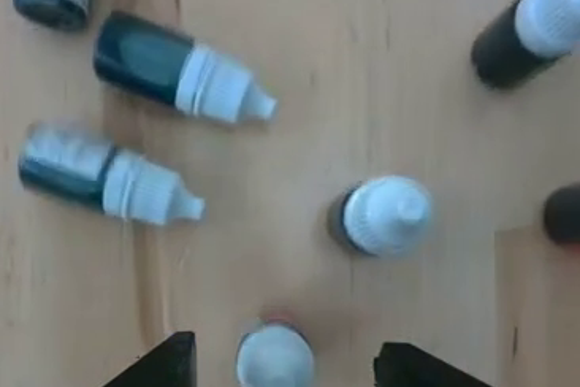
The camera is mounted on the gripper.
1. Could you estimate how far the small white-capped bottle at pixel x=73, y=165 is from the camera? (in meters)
I'd say 0.129 m.
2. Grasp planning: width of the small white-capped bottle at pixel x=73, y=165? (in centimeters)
I'd say 1.7 cm.
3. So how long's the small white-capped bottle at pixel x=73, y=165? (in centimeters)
around 4.8 cm
